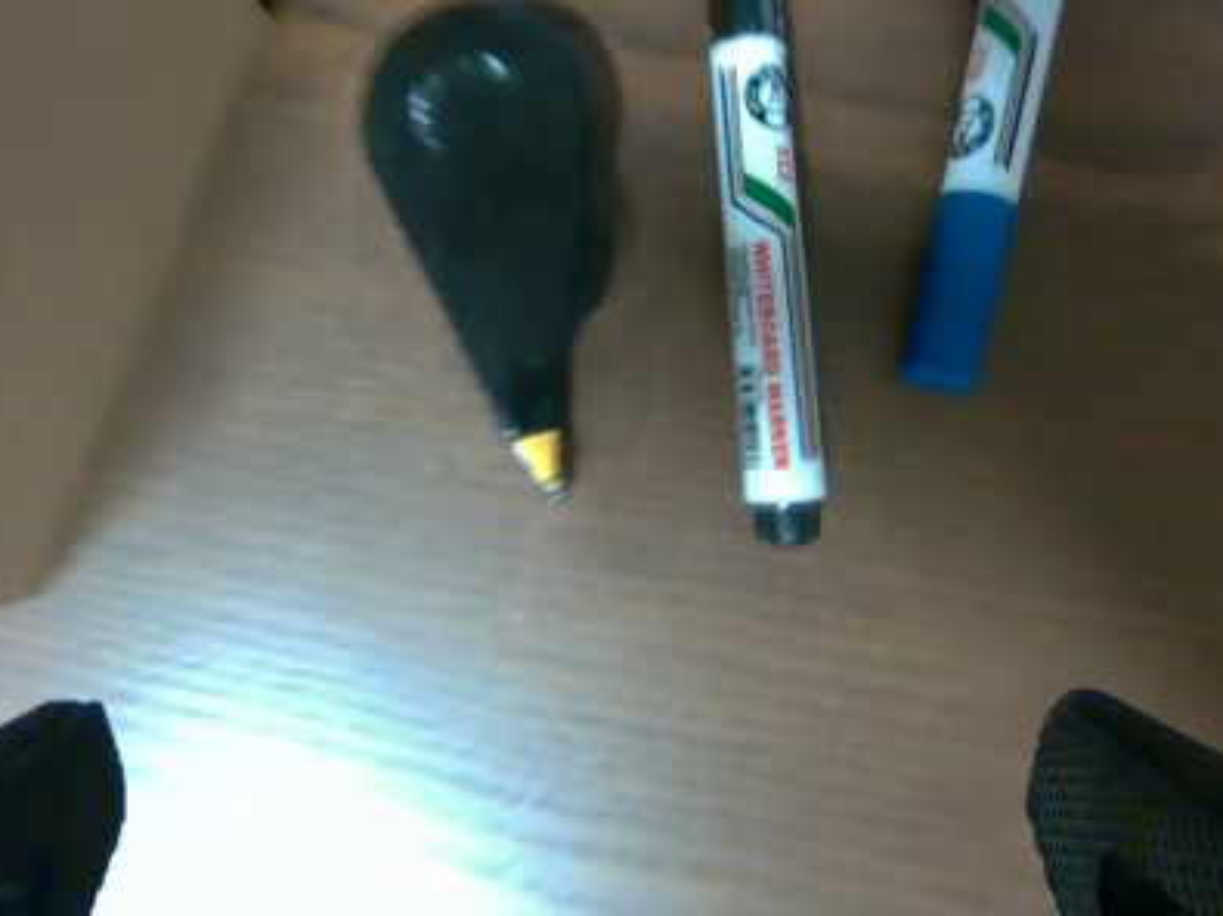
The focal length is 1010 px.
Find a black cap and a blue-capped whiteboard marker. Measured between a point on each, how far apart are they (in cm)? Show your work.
Black cap: at (741, 7), depth ≈ 20.1 cm
Blue-capped whiteboard marker: at (983, 196), depth ≈ 19.7 cm
Difference in the image plane ≈ 6.1 cm
Depth difference = 20.1 - 19.7 = 0.4 cm
Straight-line distance = √(difference in the image plane² + depth difference²) = √(6.1² + 0.4²) = 6.1 cm
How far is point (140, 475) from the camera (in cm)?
21.0
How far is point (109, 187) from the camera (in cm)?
18.0
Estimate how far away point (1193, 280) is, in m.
0.209
